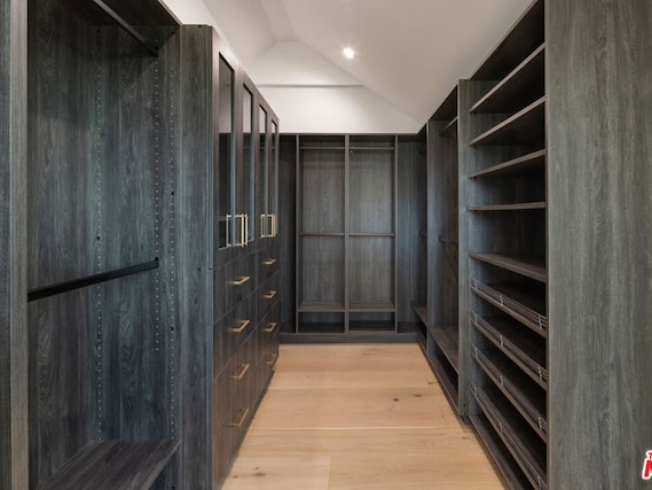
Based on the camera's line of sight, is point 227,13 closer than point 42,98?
No

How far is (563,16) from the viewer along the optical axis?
137 cm

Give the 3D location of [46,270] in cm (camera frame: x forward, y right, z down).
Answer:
(146, -98, 9)

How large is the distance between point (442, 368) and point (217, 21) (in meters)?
3.14

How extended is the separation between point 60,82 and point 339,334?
3.08 m

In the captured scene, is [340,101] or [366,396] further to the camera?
[340,101]

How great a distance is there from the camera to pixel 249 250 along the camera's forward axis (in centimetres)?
234

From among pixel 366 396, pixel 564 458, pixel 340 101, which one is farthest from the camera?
pixel 340 101

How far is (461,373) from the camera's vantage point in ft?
8.02

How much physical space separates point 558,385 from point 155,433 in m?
1.53

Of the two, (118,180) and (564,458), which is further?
(118,180)

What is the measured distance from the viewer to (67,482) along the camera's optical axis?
1.40m

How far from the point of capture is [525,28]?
1612 millimetres

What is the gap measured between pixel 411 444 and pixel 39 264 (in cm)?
192

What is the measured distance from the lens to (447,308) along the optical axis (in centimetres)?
339

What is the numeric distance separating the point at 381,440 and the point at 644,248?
1.57 metres

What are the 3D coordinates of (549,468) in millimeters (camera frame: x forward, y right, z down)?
(1374, 751, 751)

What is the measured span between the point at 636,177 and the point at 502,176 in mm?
1057

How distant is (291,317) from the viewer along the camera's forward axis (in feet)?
14.3

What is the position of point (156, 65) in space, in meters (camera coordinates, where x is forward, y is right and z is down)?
(1.65, -0.67, -0.71)

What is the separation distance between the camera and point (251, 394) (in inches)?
95.2

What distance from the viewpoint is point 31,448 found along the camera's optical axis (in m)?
1.37

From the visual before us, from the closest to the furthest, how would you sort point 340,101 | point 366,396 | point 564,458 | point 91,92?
point 564,458, point 91,92, point 366,396, point 340,101
